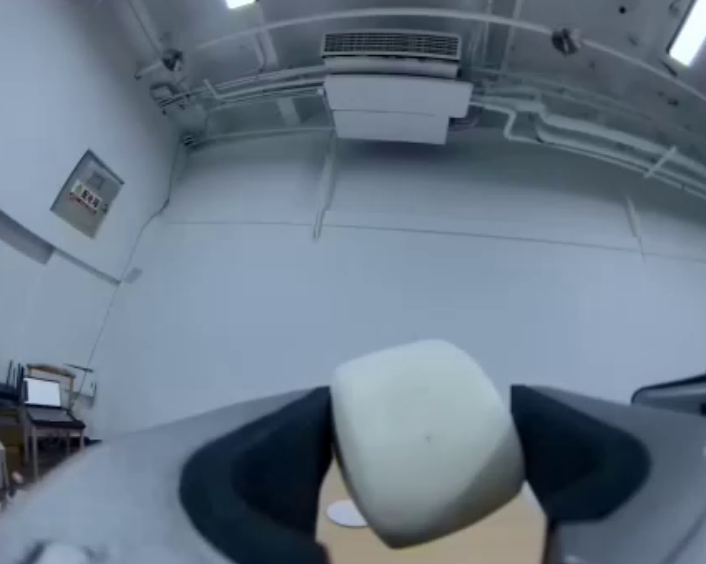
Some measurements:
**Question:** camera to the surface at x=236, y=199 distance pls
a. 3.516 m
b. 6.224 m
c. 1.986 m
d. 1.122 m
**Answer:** c

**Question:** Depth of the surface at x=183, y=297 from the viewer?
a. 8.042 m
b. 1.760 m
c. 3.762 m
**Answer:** b

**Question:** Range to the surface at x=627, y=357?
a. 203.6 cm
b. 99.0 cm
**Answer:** b

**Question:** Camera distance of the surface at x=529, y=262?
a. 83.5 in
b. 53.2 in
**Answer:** b

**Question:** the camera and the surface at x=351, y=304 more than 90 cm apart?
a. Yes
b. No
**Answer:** a

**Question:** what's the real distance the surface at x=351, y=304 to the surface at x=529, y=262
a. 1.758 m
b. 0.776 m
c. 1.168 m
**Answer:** c

